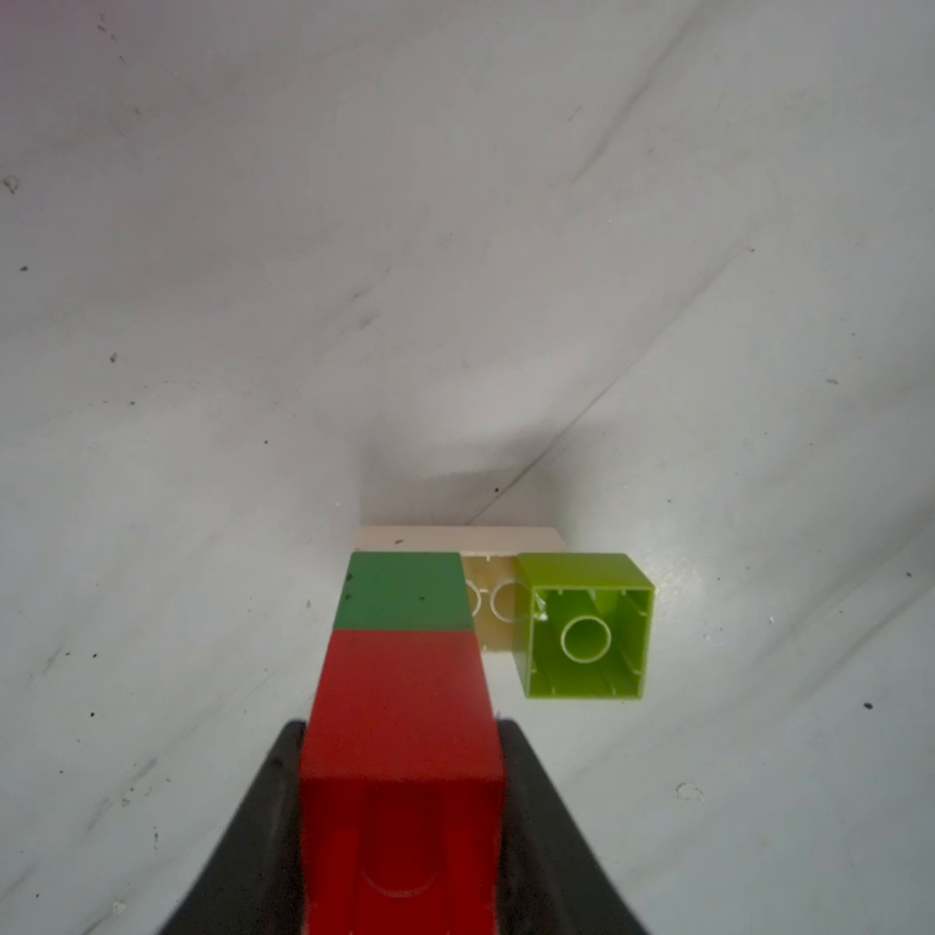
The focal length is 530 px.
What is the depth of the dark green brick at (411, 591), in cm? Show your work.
Actual span ~ 2.9 cm
Edge pixels: (342, 591), (467, 592)
Span in pixels = sqrt((467 - 342)**2 + (592 - 591)**2) = 125 px
Distance from the camera = focal length * actual span / span in pixels = 530 * 2.9 / 125 = 12.3 cm
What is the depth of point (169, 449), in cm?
16.6
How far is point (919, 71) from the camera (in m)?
0.136
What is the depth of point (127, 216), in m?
0.150
